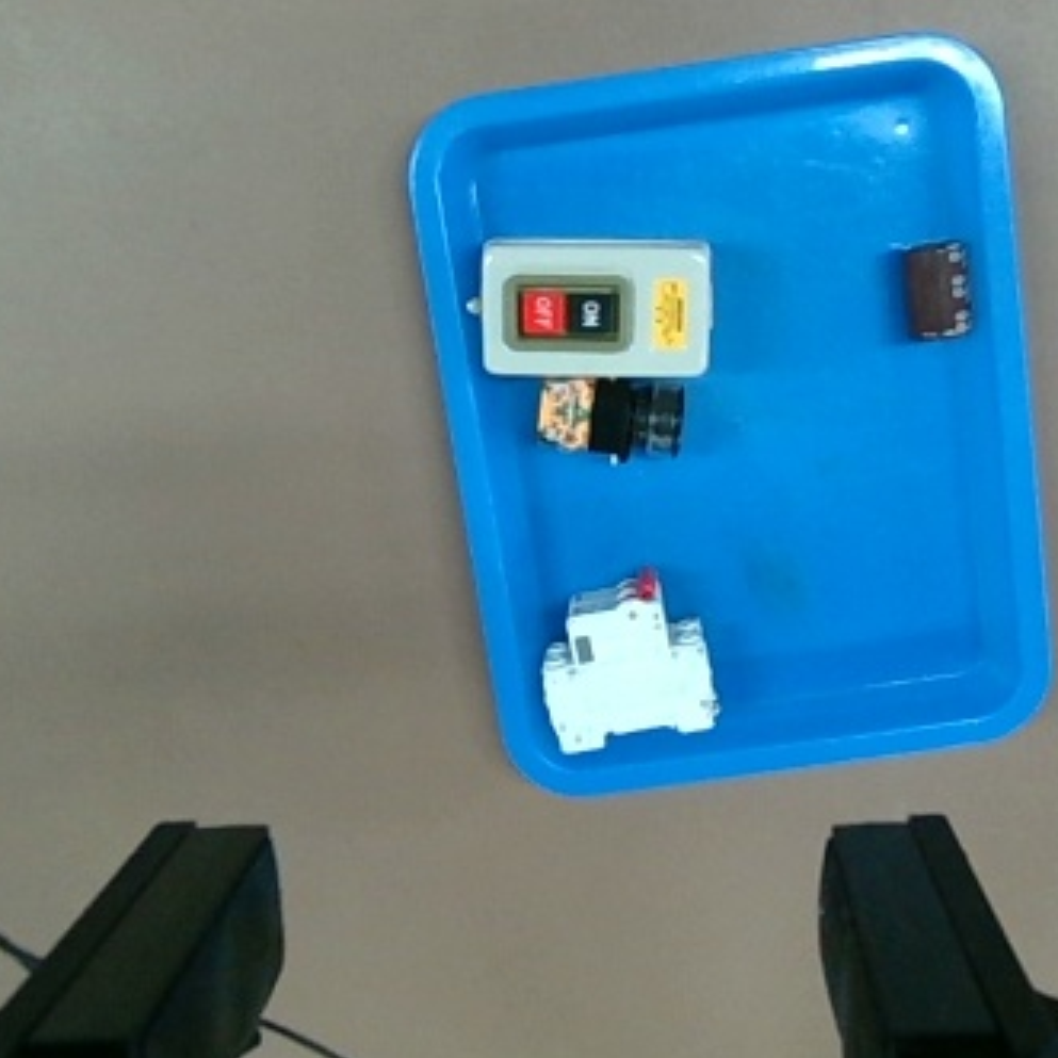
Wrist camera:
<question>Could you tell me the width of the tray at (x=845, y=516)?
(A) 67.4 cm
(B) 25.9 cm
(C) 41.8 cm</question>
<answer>B</answer>
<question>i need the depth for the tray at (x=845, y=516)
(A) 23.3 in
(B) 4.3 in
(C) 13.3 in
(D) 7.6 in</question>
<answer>A</answer>
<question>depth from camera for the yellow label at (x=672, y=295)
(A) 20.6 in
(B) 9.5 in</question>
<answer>A</answer>
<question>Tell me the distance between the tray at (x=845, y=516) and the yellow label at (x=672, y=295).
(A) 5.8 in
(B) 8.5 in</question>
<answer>A</answer>
